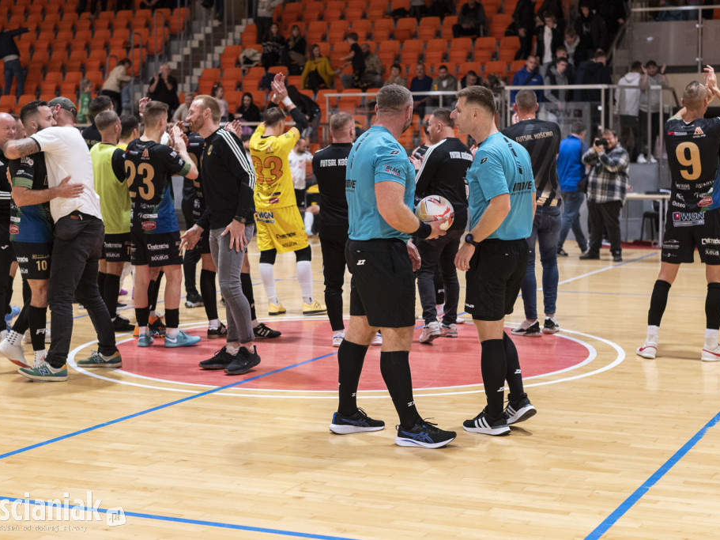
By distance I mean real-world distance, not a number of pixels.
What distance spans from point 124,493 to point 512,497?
5.99 ft

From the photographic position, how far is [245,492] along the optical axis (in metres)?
4.42

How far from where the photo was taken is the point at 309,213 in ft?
57.9

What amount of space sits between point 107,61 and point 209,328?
15.3 m

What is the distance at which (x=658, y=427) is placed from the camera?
5.48 meters

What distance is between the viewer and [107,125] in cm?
792

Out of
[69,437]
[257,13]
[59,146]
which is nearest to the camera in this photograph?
[69,437]

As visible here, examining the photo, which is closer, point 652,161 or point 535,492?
point 535,492

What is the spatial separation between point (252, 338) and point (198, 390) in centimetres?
70

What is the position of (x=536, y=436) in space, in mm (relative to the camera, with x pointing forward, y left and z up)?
(5353, -1017, -957)

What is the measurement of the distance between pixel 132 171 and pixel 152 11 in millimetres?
17332

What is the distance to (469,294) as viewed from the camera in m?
5.35

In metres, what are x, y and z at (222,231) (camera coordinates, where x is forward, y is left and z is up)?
(6.82, 1.01, 0.28)

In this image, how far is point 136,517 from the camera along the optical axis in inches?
161

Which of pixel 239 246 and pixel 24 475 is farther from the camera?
pixel 239 246

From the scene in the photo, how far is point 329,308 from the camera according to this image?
25.3 ft

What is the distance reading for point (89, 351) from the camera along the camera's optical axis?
788cm

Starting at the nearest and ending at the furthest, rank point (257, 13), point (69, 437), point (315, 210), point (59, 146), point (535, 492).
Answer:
point (535, 492), point (69, 437), point (59, 146), point (315, 210), point (257, 13)

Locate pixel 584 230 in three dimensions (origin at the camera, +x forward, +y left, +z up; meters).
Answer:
(17.24, -4.17, 0.73)

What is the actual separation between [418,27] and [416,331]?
13252 mm

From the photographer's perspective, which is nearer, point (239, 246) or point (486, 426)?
point (486, 426)

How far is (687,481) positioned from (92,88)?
1996 cm

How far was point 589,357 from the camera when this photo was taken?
7519 mm
